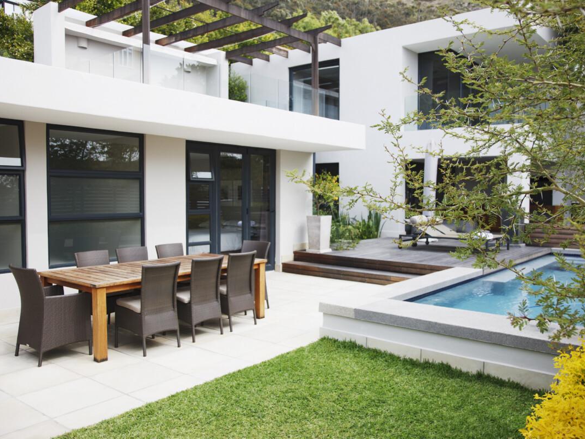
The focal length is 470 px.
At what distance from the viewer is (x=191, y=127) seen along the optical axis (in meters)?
7.46

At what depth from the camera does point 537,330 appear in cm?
404

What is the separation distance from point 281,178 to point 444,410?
780cm

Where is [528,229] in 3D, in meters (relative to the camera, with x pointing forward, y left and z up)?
(2.06, -1.05, -0.04)

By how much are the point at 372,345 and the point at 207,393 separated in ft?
6.04

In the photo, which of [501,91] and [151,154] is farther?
[151,154]

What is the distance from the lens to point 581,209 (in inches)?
78.9

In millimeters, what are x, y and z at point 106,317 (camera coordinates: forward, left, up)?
(4970, 1957, -1028)

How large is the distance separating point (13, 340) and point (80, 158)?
310 centimetres

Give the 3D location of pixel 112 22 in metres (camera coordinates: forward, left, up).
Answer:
(11.61, 4.43, 4.83)

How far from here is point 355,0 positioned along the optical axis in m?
40.4

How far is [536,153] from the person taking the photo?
214 centimetres

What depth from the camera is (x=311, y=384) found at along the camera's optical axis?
13.6 ft

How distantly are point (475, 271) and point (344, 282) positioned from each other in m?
2.61

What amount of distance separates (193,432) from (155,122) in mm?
4885

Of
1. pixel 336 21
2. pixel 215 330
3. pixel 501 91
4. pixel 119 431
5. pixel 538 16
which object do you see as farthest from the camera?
pixel 336 21

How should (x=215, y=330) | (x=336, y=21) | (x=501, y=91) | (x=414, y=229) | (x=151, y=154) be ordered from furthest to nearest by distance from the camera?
(x=336, y=21), (x=414, y=229), (x=151, y=154), (x=215, y=330), (x=501, y=91)

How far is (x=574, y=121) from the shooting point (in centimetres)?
256

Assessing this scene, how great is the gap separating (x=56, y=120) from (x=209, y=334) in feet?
12.6

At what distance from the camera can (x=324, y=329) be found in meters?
5.45

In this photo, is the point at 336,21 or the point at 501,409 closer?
the point at 501,409

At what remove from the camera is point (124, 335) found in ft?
19.5

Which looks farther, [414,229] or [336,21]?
[336,21]
